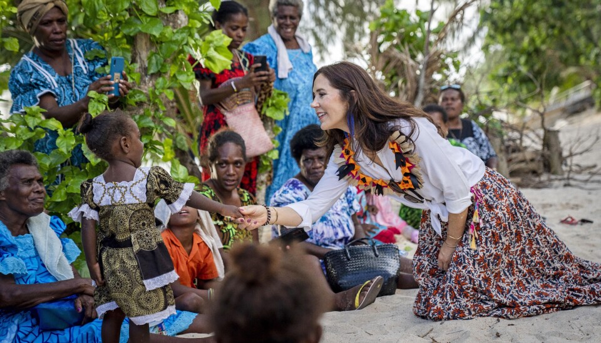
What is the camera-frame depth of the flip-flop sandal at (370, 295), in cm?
335.7
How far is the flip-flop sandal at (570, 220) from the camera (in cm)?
514.5
